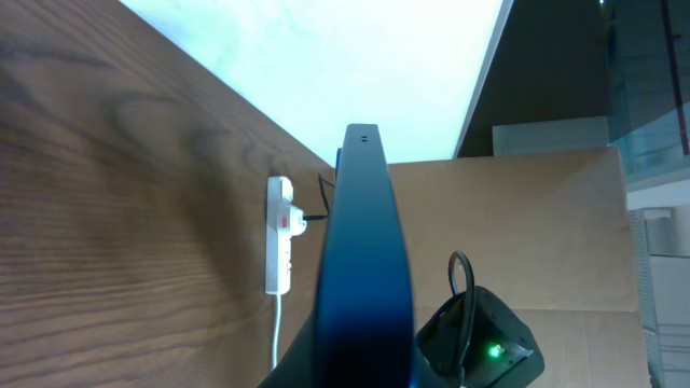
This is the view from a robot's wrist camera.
> How far does the camera sit from pixel (92, 80)? I need it in m. Leave out the unit.
0.291
> Give the depth of pixel (205, 40) relative to the camera. I need it in m. Leave out the unit.
0.392
> In this picture, how far from the camera is pixel (636, 337)? I need it in m. Leave out the unit.
0.834
> camera distance: pixel (508, 372) less than pixel (654, 83)? Write 1 for yes and 0 for no.
1
